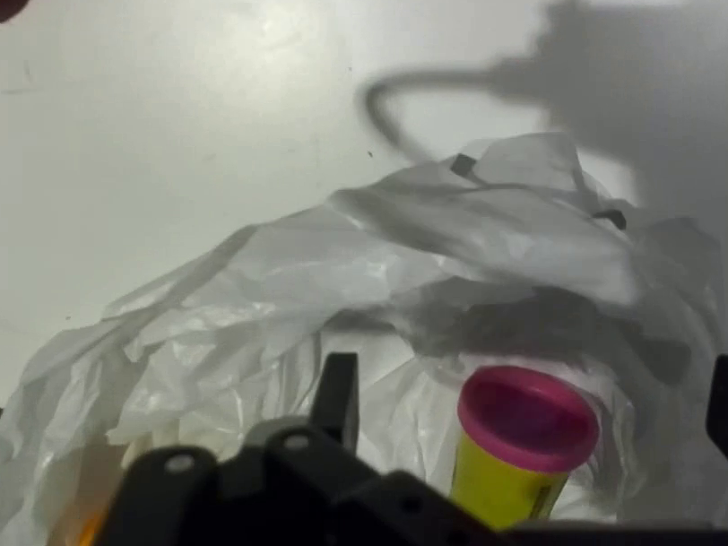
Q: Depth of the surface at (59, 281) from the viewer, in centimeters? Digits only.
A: 27.3
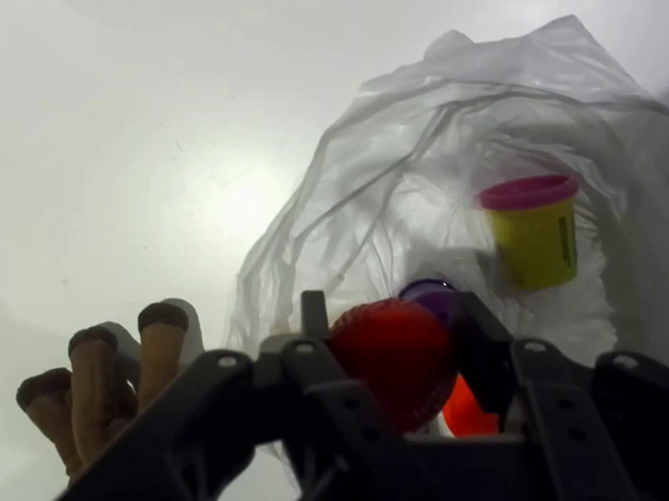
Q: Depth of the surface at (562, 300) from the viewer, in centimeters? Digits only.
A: 32.5
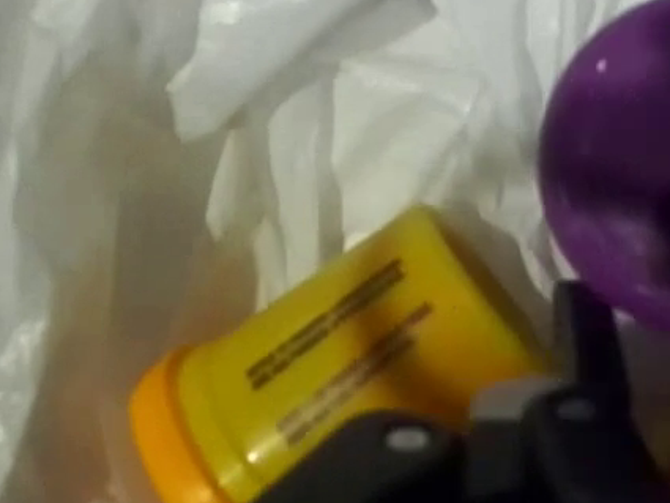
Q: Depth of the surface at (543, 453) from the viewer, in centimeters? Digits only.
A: 11.7
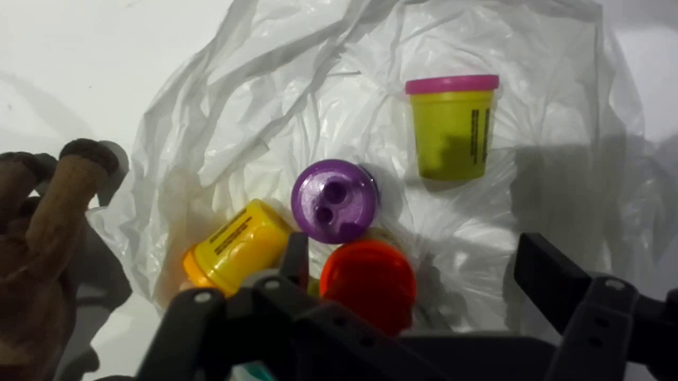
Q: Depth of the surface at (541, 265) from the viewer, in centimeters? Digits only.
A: 14.0
